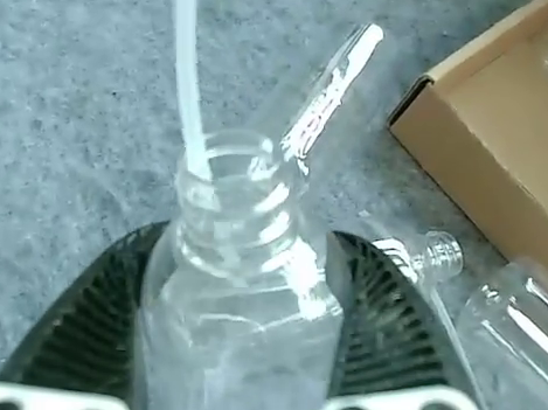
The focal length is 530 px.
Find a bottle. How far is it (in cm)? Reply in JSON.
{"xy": [247, 284], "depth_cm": 10.6}
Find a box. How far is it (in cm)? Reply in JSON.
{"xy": [525, 150], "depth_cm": 26.9}
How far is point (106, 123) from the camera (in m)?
0.23
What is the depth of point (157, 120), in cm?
23.2
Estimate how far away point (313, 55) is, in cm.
26.9
